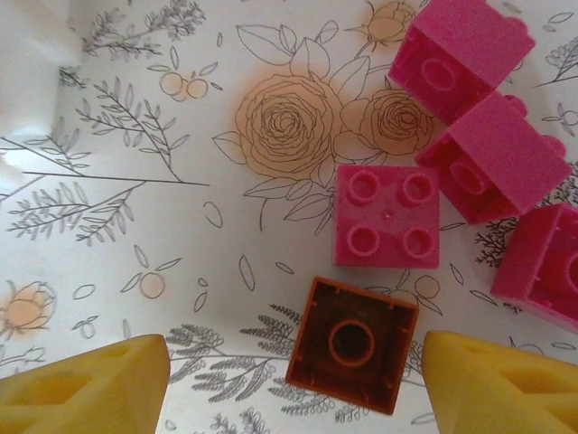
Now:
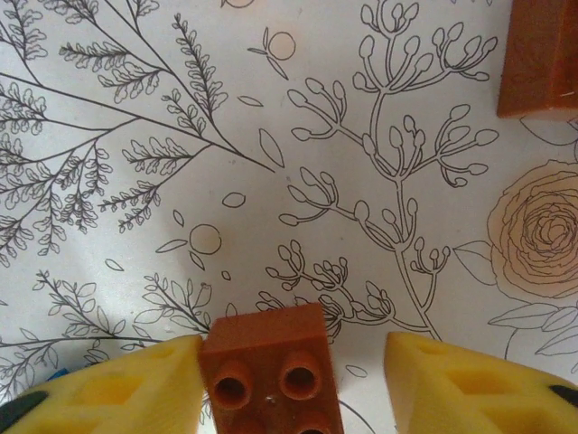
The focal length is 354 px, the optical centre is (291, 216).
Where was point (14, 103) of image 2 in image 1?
out of view
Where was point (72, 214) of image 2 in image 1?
out of view
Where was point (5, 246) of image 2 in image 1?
out of view
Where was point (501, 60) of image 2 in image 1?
out of view
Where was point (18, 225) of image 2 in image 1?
out of view
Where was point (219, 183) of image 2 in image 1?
out of view
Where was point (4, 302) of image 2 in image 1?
out of view
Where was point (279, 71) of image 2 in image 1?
out of view
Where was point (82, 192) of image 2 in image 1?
out of view
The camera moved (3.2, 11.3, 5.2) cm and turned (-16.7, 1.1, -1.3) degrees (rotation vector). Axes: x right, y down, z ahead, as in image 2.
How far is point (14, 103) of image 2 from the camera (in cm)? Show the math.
Match in image 1: out of view, so can't triangulate
Estimated depth: about 9.3 cm
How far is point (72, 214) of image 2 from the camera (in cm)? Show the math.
Match in image 1: out of view, so can't triangulate
Estimated depth: about 9.8 cm
